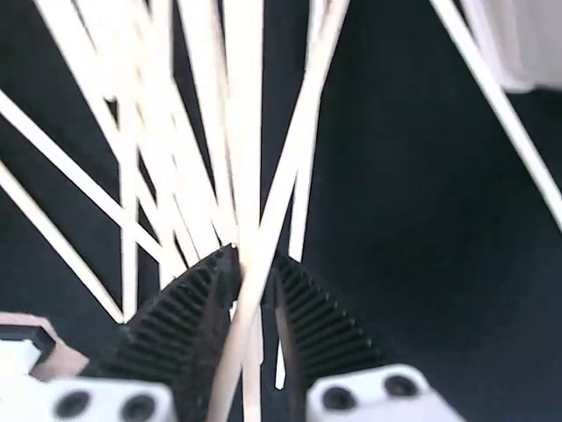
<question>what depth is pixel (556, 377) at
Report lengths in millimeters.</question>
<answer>around 239 millimeters</answer>
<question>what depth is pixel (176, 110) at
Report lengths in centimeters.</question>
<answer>around 16.2 centimeters</answer>
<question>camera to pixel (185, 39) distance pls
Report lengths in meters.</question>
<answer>around 0.153 meters</answer>
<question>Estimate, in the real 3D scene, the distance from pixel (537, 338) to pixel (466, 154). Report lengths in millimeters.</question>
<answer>around 126 millimeters</answer>
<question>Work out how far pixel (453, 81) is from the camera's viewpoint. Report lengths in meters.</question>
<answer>around 0.166 meters</answer>
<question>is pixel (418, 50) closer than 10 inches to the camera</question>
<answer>yes</answer>
